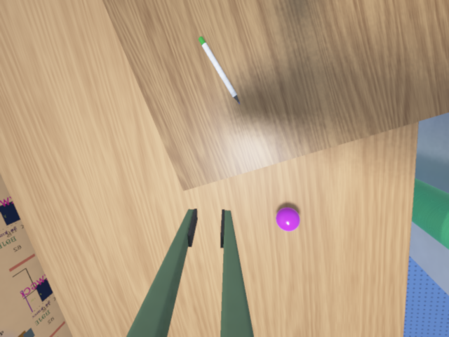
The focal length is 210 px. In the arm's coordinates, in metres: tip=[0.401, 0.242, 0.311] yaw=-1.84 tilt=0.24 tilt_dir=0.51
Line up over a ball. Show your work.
Ball: pixel (287, 219)
Spot straight below the gripper: (244, 149)
Offset right in the picture ~ 0.074 m
Offset up in the picture ~ -0.096 m
Picture right, in the arm's axes = (cos(yaw), sin(yaw)) = (cos(-1.84), sin(-1.84)) = (-0.266, -0.964)
Picture up, in the arm's axes = (-sin(yaw), cos(yaw)) = (0.964, -0.266)
Move = offset right * picture right + offset up * picture up = 0.074 * (-0.266, -0.964) + (-0.096) * (0.964, -0.266) = (-0.112, -0.046) m
New position = tip + move = (0.401, 0.242) + (-0.112, -0.046) = (0.289, 0.196) m
Length of the move = sqrt((-0.112)**2 + (-0.046)**2) = 0.121 m
Lined up to begin with (within 0.02 m)? 0.121 >= 0.02, so no
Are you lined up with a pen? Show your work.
Pen: pixel (218, 68)
Spot straight below the gripper: (244, 149)
Offset right in the picture ~ -0.041 m
Offset up in the picture ~ 0.116 m
Picture right, in the arm's axes = (cos(yaw), sin(yaw)) = (cos(-1.84), sin(-1.84)) = (-0.266, -0.964)
Picture up, in the arm's axes = (-sin(yaw), cos(yaw)) = (0.964, -0.266)
Move = offset right * picture right + offset up * picture up = -0.041 * (-0.266, -0.964) + 0.116 * (0.964, -0.266) = (0.123, 0.009) m
New position = tip + move = (0.401, 0.242) + (0.123, 0.009) = (0.524, 0.251) m
Length of the move = sqrt(0.123**2 + 0.009**2) = 0.123 m
Lined up (within 0.02 m)? 0.123 >= 0.02, so no
